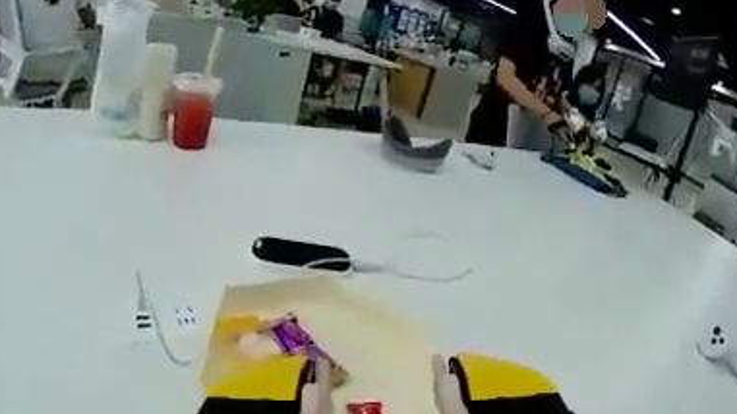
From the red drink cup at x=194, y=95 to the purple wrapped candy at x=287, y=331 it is 47 centimeters.
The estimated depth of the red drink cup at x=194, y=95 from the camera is 64 centimeters.
